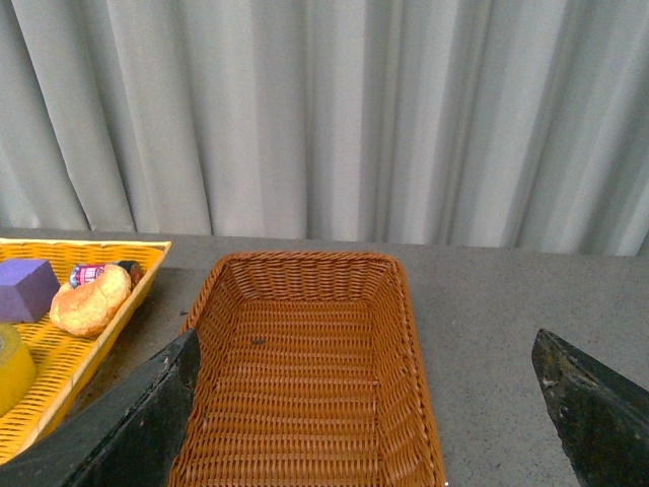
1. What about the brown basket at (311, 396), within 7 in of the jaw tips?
no
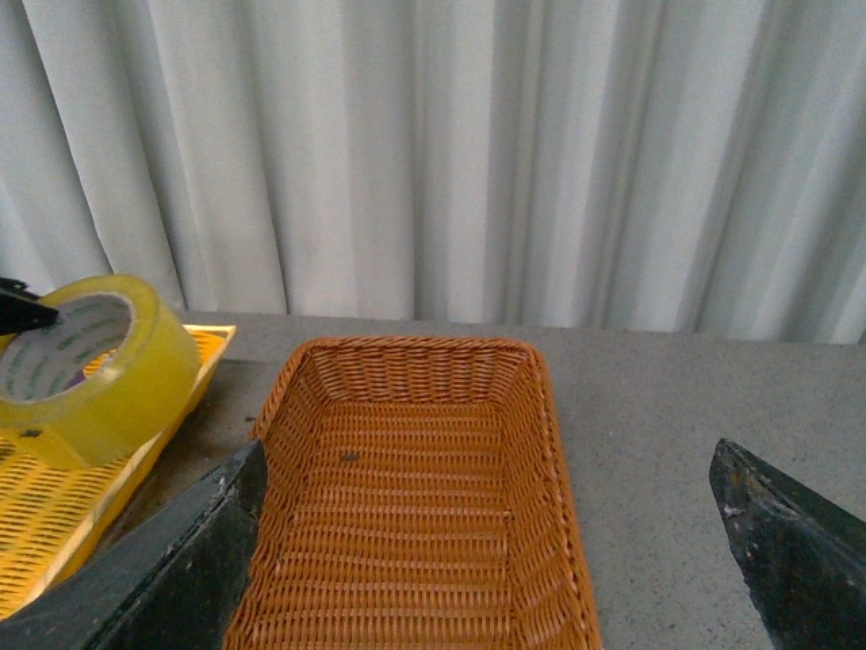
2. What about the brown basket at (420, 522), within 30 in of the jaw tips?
yes
